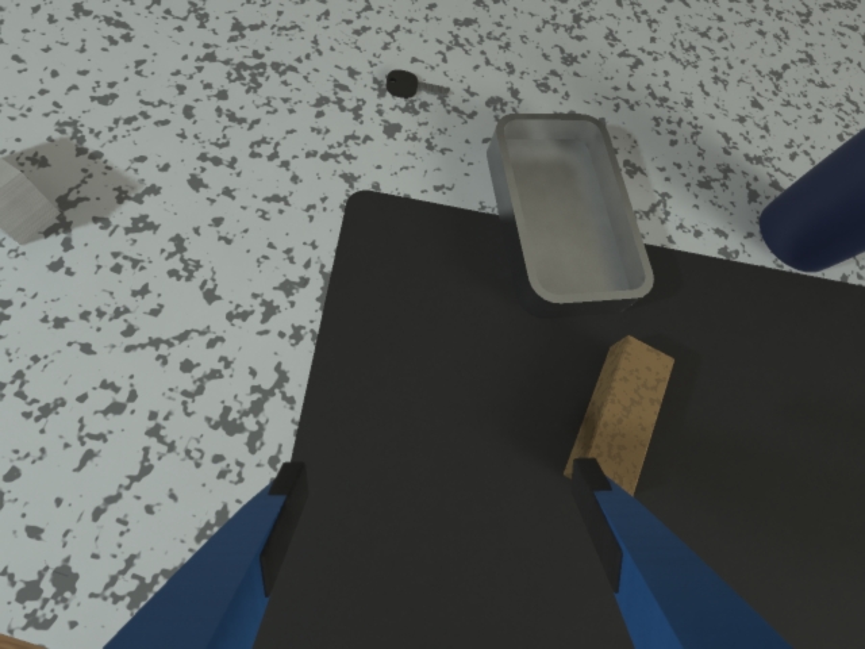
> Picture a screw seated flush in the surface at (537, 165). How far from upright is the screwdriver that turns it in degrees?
0
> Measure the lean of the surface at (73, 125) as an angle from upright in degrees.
90
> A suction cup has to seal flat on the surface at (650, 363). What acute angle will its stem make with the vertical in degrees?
0
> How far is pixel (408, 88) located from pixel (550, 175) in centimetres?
10
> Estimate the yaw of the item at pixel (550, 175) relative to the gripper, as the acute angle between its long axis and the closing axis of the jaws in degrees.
83
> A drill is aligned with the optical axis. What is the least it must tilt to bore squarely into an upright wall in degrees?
67
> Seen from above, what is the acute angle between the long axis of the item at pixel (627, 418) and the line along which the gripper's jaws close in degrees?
63
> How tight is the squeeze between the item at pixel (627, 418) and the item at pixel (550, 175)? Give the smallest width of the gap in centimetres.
2
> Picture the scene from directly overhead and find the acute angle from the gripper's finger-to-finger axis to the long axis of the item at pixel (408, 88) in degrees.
6
